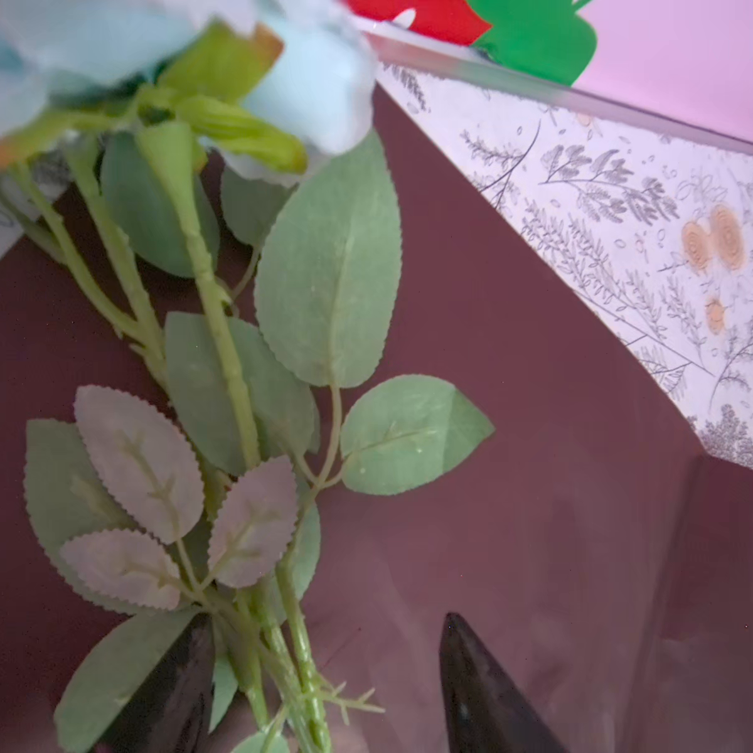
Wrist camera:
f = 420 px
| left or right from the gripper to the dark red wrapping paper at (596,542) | right |
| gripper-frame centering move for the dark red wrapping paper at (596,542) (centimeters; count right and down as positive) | (11.3, 4.3) |
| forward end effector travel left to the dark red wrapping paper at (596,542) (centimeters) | 6.9 |
